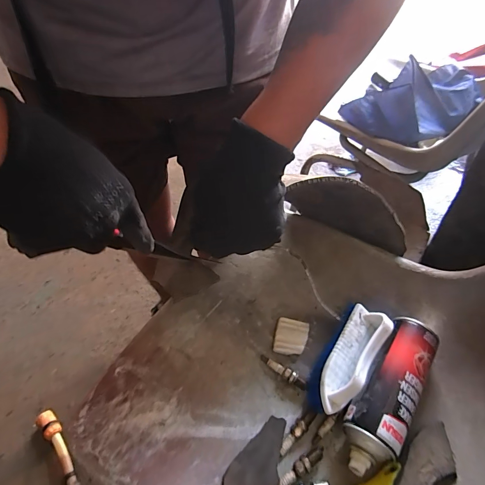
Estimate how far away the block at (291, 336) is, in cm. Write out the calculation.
Opposite edges: (295, 319), (286, 355)
Physical size across the line of sight ≈ 5.2 cm
Size in the image = √((295 − 286)² + (355 − 319)²) = 37 px
Focal length ≈ 330 px
Distance from the camera = focal length × physical size ÷ size in the image = 330 × 5.2 ÷ 37 = 46.4 cm
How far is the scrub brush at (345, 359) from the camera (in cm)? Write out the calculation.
Opposite edges: (372, 311), (319, 412)
Physical size across the line of sight ≈ 14.7 cm
Size in the image = √((372 − 319)² + (412 − 311)²) = 114 px
Distance from the camera = focal length × physical size ÷ size in the image = 330 × 14.7 ÷ 114 = 42.6 cm
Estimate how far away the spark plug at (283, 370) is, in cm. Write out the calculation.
Opposite edges: (260, 356), (306, 387)
Physical size across the line of sight ≈ 7.4 cm
Size in the image = √((306 − 260)² + (387 − 356)²) = 55 px
Distance from the camera = focal length × physical size ÷ size in the image = 330 × 7.4 ÷ 55 = 44.4 cm
